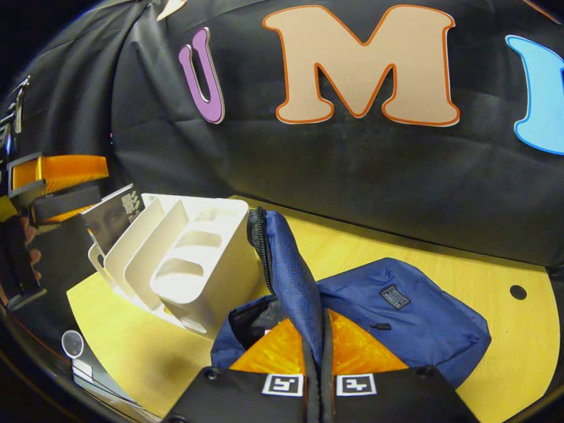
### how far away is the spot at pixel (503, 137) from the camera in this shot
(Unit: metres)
0.248 m

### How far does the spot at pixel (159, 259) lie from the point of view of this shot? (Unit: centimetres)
40.8 cm

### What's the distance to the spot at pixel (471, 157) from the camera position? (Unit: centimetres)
31.3 cm

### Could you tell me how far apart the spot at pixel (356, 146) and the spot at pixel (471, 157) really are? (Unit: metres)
0.241 m

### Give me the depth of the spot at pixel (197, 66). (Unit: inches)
19.1 in

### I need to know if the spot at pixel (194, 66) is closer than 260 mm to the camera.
No

